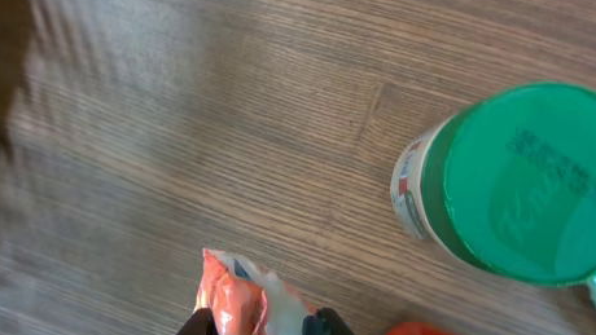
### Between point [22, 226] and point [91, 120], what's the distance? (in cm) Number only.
7.3

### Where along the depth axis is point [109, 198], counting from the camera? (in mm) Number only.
229

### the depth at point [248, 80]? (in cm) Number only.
23.4

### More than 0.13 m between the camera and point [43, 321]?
Yes

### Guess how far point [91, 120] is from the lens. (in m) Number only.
0.233

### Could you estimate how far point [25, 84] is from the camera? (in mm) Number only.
236

